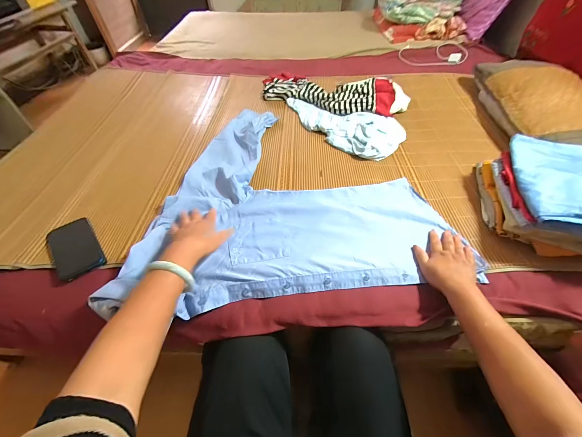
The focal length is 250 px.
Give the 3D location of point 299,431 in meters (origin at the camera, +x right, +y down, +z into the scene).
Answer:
(0.015, 0.393, 0.463)

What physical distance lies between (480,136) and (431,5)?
3.325 ft

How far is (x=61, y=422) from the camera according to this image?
21.5 centimetres

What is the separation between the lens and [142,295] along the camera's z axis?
340 millimetres

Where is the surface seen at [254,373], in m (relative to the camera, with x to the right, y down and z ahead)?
(-0.064, 0.276, 0.446)

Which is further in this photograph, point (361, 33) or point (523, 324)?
point (361, 33)

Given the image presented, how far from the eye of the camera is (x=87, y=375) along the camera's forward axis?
0.849 ft

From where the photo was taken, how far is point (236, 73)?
43.66 inches

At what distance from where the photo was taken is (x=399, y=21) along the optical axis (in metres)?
1.39

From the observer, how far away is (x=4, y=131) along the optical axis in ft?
3.93

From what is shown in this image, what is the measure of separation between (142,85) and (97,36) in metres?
1.65

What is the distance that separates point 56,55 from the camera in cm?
171.4

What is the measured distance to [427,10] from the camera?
4.438 feet

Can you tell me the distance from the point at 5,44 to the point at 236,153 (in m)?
1.75

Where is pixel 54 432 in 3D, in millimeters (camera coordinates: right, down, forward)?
(-199, 180, 212)

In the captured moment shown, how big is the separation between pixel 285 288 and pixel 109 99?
37.59 inches

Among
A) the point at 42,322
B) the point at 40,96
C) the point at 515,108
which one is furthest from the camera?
the point at 40,96

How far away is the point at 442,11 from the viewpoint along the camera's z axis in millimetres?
1348

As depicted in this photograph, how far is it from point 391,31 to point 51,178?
1.72m

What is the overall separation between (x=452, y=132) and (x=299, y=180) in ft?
1.93

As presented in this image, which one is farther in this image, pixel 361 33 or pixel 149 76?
pixel 361 33

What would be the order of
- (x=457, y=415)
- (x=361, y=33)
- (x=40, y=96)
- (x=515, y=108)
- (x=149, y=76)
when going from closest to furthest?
1. (x=457, y=415)
2. (x=515, y=108)
3. (x=149, y=76)
4. (x=361, y=33)
5. (x=40, y=96)

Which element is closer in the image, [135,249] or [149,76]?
[135,249]
